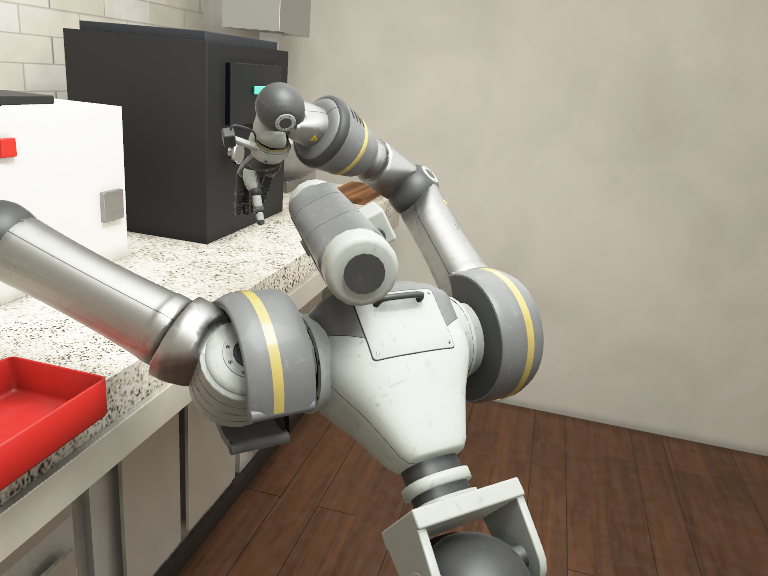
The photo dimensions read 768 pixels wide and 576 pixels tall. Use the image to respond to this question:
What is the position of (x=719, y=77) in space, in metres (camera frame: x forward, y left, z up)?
(2.231, -1.176, 0.738)

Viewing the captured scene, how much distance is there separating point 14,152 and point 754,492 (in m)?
2.534

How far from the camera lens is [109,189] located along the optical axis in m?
1.265

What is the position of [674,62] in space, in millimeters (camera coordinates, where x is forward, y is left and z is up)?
(2254, -1028, 798)

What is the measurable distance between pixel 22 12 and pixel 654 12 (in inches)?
77.89

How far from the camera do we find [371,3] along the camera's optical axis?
2459mm

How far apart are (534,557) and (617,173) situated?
197.2 centimetres

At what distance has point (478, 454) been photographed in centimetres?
240.2

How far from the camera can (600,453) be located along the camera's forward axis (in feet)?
8.150

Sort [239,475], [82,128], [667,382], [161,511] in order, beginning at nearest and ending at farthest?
[82,128]
[161,511]
[239,475]
[667,382]

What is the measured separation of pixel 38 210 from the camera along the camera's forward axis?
109.5 cm

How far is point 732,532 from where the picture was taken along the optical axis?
209.7cm

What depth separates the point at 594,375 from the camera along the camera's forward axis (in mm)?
2660

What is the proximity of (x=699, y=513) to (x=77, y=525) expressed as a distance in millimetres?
1938

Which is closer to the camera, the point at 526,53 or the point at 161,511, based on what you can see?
the point at 161,511

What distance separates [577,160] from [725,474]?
1.321m

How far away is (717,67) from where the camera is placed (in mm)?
2224

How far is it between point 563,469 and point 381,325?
1821 mm

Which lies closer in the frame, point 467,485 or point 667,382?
point 467,485

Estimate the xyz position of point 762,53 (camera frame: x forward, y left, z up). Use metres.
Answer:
(2.178, -1.295, 0.802)

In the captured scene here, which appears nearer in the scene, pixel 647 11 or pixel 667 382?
pixel 647 11

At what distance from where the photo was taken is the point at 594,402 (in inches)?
106.07

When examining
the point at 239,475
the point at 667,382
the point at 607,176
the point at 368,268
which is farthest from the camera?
the point at 667,382
